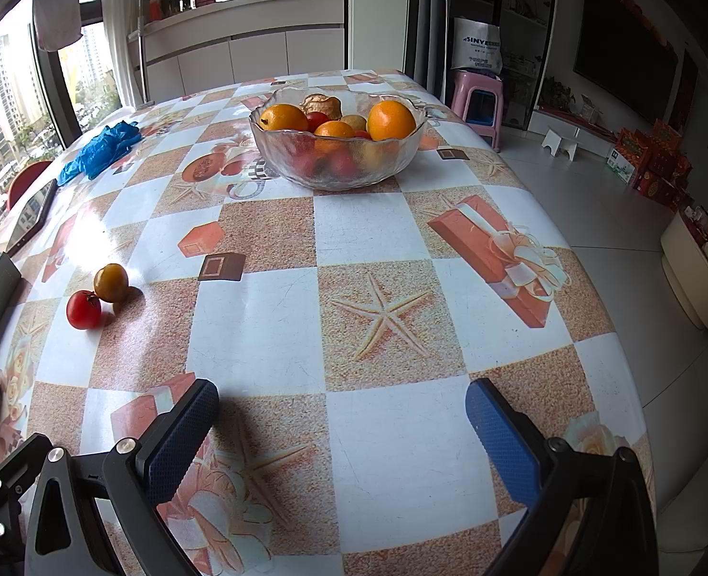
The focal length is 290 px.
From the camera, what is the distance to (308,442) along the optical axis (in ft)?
0.33

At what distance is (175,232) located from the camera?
169mm

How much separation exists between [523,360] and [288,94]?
25.3 centimetres

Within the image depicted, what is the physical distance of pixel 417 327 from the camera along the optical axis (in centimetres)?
13.2

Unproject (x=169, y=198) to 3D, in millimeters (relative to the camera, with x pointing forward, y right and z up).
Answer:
(195, -147, 74)

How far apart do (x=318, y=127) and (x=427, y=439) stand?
0.20 m

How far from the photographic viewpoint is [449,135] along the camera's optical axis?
10.04 inches

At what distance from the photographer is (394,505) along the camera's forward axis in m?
0.09

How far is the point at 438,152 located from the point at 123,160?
0.36 m

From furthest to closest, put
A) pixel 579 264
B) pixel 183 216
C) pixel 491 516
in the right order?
pixel 183 216
pixel 579 264
pixel 491 516

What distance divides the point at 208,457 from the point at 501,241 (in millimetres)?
191

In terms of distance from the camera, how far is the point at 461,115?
4.333 ft

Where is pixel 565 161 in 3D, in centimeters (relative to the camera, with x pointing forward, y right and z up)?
(164.1, 160.5, 96.8)

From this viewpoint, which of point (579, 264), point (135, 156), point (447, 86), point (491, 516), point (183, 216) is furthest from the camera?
point (447, 86)

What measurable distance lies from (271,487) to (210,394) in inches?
1.67

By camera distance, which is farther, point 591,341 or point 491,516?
point 591,341

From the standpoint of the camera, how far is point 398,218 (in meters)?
0.18

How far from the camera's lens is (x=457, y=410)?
0.354 ft

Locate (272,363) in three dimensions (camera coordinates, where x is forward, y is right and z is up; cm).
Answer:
(11.9, -3.4, -3.2)

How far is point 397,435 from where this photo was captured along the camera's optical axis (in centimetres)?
10.2

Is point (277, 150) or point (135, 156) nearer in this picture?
point (277, 150)

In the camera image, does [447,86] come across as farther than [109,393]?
Yes

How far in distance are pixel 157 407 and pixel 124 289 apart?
75 mm
